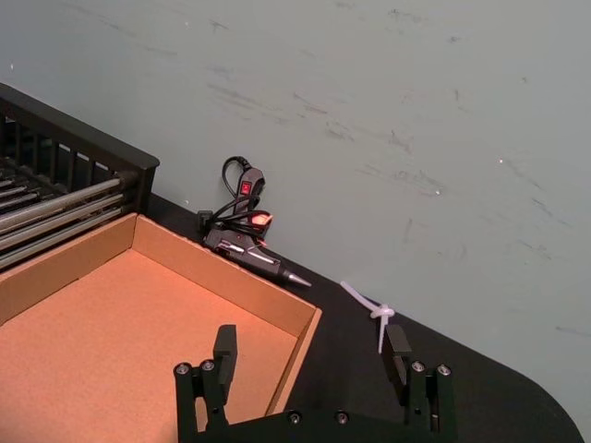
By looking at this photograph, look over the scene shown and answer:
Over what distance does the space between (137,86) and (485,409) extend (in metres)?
0.512

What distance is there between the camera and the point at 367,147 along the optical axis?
14.65 inches

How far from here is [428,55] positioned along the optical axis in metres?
0.327

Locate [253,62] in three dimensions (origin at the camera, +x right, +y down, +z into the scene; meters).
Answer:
(-0.046, -0.172, 0.378)

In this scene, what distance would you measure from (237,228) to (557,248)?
0.321m

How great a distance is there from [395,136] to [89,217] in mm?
291

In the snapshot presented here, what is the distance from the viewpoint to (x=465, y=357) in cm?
40.4

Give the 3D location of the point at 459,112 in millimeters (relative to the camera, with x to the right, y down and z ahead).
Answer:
(150, -107, 335)

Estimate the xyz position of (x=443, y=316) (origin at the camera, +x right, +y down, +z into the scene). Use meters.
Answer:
(0.167, 0.102, 0.415)

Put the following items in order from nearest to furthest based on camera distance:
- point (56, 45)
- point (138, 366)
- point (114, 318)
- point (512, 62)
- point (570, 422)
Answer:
point (138, 366) → point (114, 318) → point (512, 62) → point (570, 422) → point (56, 45)

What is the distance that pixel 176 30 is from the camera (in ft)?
1.283

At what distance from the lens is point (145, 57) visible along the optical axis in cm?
41.3

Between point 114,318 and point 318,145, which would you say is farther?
point 318,145

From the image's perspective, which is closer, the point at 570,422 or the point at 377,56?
the point at 377,56

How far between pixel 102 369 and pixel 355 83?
0.323m

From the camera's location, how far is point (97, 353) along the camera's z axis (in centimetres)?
25.5

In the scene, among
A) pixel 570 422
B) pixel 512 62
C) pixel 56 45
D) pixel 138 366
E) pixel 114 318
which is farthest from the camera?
pixel 56 45

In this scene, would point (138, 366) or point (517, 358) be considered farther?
point (517, 358)

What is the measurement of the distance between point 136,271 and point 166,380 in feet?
0.398

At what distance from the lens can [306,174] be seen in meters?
0.402

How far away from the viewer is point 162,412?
0.237 meters

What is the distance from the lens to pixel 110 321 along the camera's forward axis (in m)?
0.281

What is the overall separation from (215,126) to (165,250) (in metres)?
0.156
